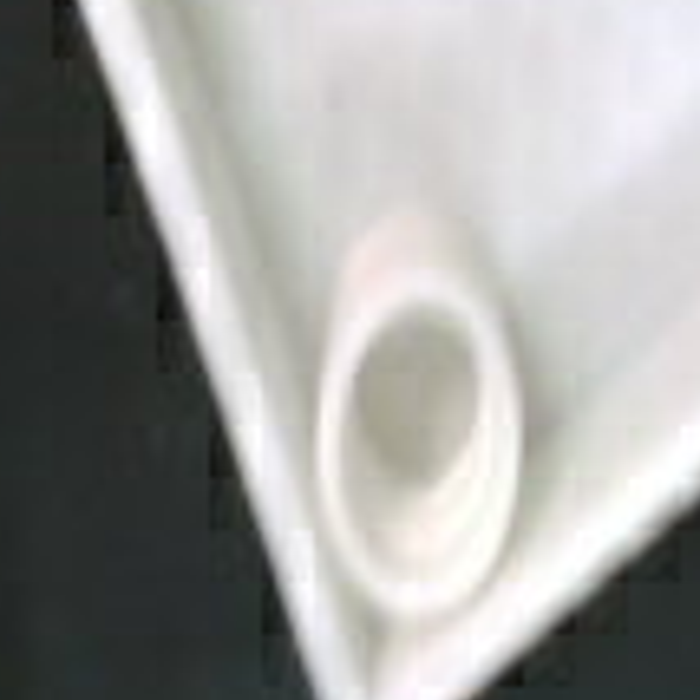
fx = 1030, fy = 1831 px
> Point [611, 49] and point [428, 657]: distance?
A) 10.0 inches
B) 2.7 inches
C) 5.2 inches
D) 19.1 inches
B) 2.7 inches
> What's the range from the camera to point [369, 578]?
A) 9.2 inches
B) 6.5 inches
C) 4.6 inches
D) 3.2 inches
B) 6.5 inches
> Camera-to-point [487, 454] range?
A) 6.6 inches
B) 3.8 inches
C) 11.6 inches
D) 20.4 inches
A) 6.6 inches
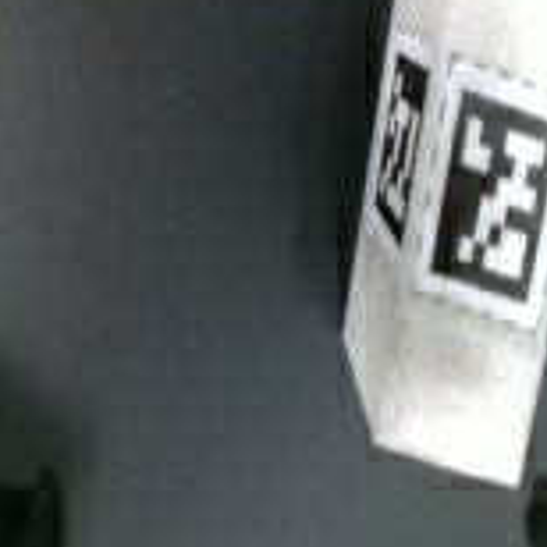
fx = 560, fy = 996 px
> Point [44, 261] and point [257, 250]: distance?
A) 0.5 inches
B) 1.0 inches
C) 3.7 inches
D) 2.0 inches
D) 2.0 inches
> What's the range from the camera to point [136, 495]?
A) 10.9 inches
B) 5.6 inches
B) 5.6 inches
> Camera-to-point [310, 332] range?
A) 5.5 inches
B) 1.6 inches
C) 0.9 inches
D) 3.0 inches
A) 5.5 inches
